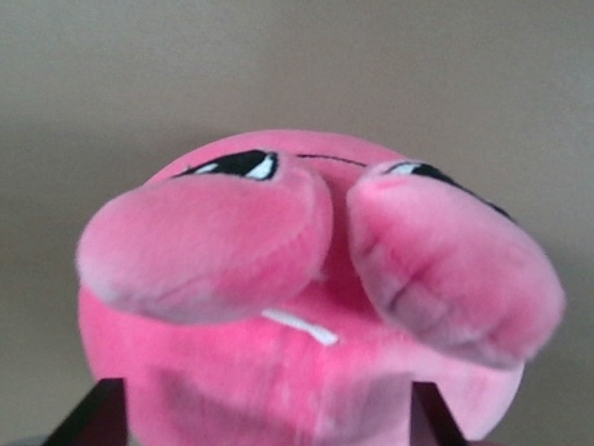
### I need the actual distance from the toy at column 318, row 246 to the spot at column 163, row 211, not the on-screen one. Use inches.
1.3

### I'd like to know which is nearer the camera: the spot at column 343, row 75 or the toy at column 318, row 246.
toy at column 318, row 246

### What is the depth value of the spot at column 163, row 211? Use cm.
10.9

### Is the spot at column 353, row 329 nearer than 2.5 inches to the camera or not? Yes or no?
no

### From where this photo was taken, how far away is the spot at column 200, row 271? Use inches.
4.0

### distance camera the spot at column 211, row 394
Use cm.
15.3

